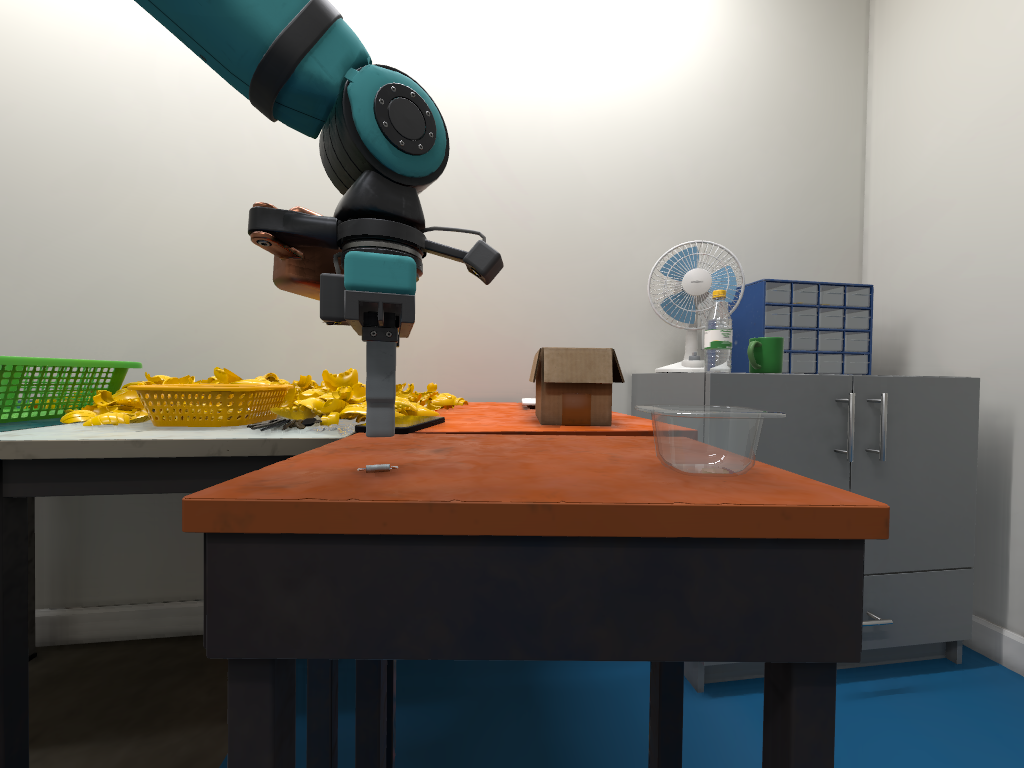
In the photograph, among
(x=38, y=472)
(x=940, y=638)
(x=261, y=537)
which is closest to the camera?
(x=261, y=537)

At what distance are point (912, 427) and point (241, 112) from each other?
6.840ft

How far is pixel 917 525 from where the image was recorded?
1.033 m

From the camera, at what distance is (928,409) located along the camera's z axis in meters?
1.032

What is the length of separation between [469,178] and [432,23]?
49.4 centimetres

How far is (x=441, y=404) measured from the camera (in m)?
0.923

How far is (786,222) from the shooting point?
1.433 meters

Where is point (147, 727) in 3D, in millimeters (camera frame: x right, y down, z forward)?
(-801, 755, 857)

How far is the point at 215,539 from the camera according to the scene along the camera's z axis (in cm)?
25.3

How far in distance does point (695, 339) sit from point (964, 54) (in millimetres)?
1193

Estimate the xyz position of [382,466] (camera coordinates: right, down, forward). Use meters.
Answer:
(-0.107, 0.068, 0.321)

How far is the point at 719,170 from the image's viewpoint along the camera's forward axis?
139.1 cm

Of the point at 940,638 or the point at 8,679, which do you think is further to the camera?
the point at 940,638

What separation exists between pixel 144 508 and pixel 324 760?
105.2 centimetres

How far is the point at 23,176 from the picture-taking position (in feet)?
3.576

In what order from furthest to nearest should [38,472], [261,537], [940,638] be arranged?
[940,638] → [38,472] → [261,537]

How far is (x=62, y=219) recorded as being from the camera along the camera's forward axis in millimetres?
1105

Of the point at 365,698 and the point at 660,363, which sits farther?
the point at 660,363

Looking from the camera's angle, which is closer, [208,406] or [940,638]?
[208,406]

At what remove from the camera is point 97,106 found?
1.113 m

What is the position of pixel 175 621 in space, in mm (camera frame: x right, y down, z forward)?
(-994, 702, 1152)

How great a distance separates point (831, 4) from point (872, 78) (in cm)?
31.1

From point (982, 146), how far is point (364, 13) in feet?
6.226
